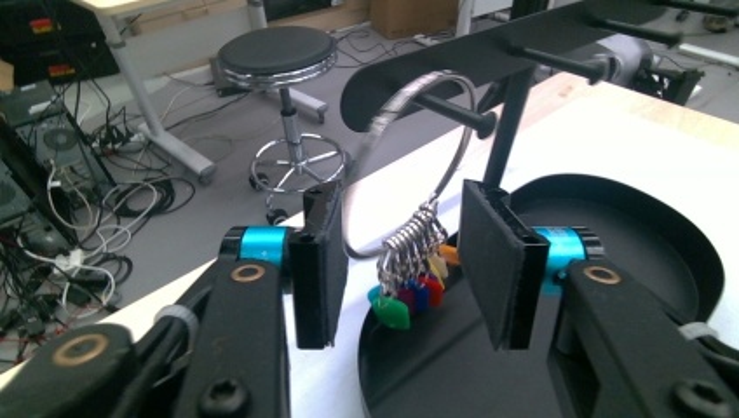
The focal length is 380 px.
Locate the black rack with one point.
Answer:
[523,44]

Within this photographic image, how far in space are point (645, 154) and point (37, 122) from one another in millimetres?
1512

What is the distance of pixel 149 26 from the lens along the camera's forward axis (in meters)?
1.422

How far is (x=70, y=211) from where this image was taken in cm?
124.1

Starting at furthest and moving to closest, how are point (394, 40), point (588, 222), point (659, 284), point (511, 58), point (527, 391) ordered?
point (394, 40) → point (588, 222) → point (659, 284) → point (527, 391) → point (511, 58)

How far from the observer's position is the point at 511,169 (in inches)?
15.76

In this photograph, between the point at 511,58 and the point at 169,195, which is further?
the point at 169,195

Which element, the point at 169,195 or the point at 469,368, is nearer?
the point at 469,368

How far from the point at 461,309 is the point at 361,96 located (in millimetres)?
199

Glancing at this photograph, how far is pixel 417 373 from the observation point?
0.247 m

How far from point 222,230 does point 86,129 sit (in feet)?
3.300

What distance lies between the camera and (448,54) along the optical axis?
0.481ft

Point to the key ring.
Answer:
[410, 148]

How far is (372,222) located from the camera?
370 mm

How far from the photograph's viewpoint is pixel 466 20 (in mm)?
1987

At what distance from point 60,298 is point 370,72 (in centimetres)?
129.6

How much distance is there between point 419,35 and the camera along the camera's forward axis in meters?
2.424

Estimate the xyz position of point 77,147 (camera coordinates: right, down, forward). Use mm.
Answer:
(-961, -203, 1233)

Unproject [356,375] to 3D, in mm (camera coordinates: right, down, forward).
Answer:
(-9, 110, 249)
